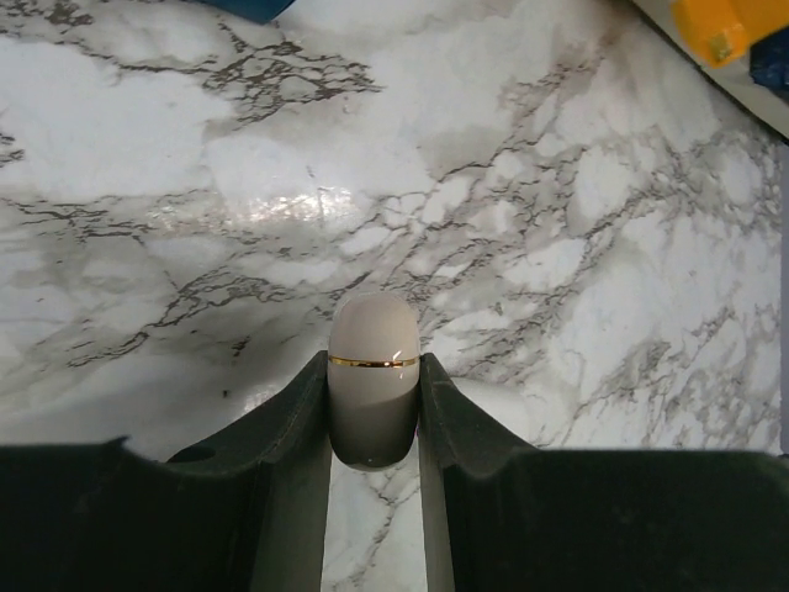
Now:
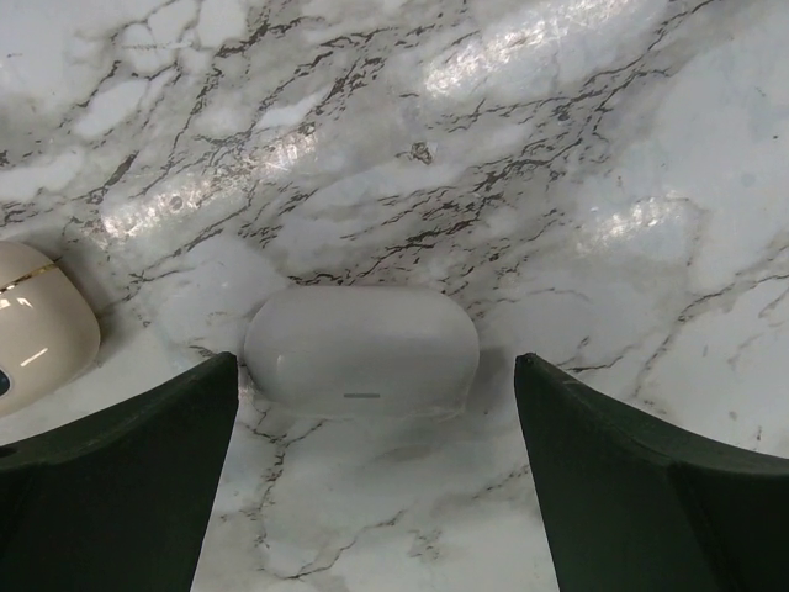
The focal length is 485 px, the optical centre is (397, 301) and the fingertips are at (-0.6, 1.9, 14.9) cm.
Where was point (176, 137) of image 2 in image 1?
[395, 268]
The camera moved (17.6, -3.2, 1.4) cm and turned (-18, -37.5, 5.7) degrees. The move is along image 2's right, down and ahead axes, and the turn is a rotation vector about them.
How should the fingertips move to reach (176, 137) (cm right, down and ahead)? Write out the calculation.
Same point in image 1: (395, 268)
Lens distortion: small
With the camera's turn undone = (395, 268) rotated by (18, 37.5, -5.7) degrees = (772, 48)
Disparity in x = 772 − 176 = 596 px
Pixels from centre = 772 − 397 = 375 px
Depth = (focal length × move right − pixels from centre × move ahead) ÷ disparity = (485 × 17.6 − 375 × 1.4) ÷ 596 = (8536 − 525) ÷ 596 = 8011 ÷ 596 = 13.4 cm
Right of the camera = (x − centre x) × depth ÷ focal length = (176 − 397) × 13.4 ÷ 485 = -6.1 cm
Down from the camera = (y − centre y) × depth ÷ focal length = (137 − 301) × 13.4 ÷ 485 = -4.5 cm
From the fingertips = (right, down, depth) − fingertips = (-6.1, -4.5, 13.4) − (-0.6, 1.9, 14.9) = (-5.5, -6.4, -1.5) cm
Is that point where the fingertips would close? no
